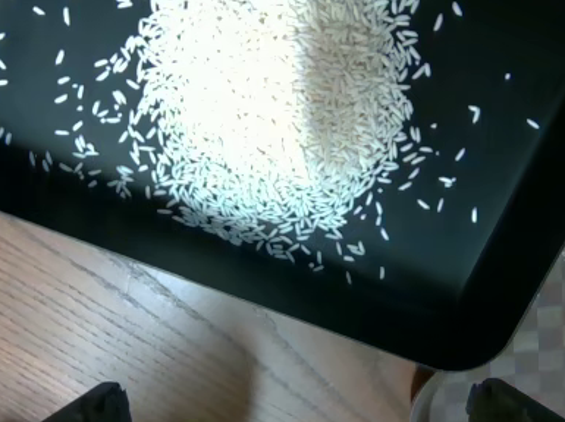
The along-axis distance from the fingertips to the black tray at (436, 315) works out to 12.6cm.
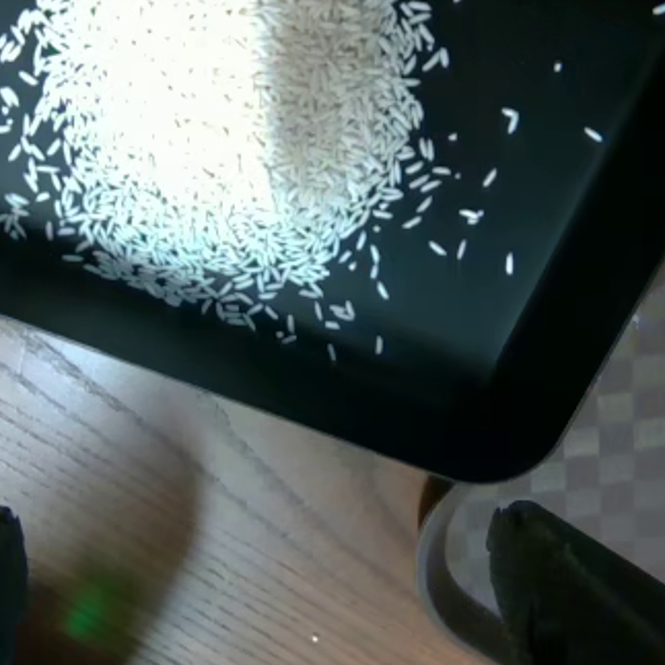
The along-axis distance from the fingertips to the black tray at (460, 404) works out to 12.6cm.
